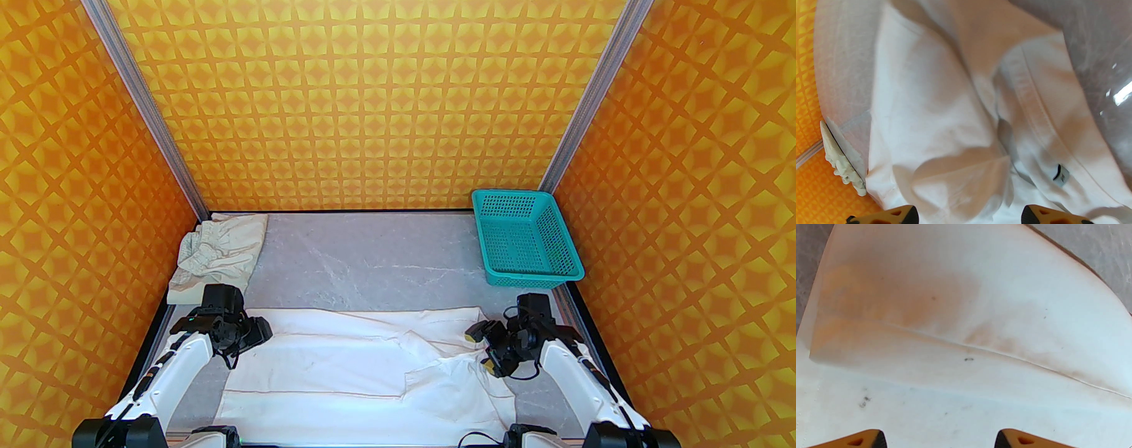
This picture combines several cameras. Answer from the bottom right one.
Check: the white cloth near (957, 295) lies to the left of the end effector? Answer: no
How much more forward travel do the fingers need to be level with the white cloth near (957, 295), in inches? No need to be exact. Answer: 3in
